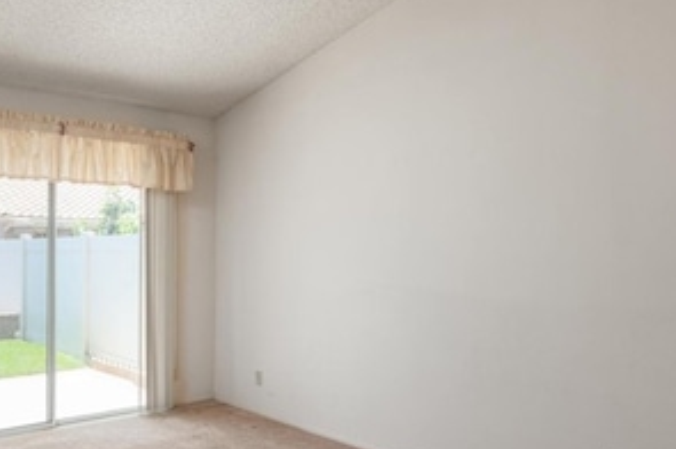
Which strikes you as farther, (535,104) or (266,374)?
(266,374)

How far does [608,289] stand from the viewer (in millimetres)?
2958

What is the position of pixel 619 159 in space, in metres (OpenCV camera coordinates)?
(1.30, -0.30, 2.95)

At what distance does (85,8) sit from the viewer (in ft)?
11.9

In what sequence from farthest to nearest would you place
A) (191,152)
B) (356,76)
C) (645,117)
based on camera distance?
(191,152), (356,76), (645,117)

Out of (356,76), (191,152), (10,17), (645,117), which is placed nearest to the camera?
(645,117)

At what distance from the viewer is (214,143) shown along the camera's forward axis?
561cm

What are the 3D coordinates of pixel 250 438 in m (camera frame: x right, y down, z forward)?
(-0.61, 1.50, 4.37)

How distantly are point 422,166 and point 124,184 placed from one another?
2.42 m

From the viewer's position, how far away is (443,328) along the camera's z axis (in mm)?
3679

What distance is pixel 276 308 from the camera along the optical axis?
4929 millimetres

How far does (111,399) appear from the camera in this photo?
5.02 metres

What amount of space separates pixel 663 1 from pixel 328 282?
2615 millimetres

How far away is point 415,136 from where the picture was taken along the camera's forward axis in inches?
153

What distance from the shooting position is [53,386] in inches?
184

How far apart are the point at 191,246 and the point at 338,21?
7.54 ft

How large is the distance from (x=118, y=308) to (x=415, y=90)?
9.70 feet

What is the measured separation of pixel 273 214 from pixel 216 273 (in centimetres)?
94

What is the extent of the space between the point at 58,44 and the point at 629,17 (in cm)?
321

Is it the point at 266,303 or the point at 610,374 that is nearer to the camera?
the point at 610,374

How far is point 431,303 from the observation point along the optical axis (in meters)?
3.75

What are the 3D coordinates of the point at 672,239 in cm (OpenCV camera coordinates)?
(145, 7, 276)
